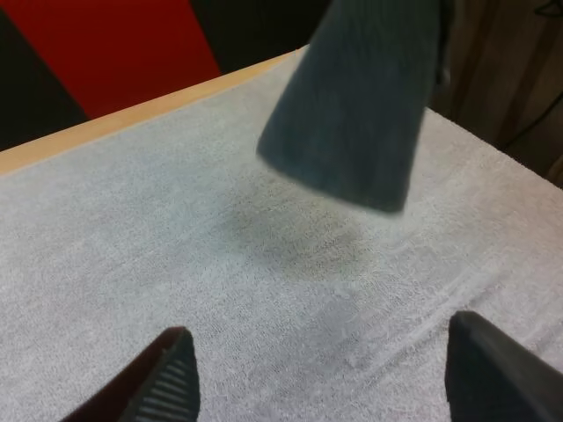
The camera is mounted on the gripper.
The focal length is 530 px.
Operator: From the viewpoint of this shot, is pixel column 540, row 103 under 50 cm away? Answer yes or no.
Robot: no
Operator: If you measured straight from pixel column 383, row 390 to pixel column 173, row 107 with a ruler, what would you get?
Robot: 44.3 cm
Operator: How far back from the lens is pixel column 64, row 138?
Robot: 63.6 cm
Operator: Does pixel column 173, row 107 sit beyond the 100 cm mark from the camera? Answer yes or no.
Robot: no
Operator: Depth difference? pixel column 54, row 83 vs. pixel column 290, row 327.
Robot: 39.0 cm
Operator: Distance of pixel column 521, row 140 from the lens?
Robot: 121.9 cm
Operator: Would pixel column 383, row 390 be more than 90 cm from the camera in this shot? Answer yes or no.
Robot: no
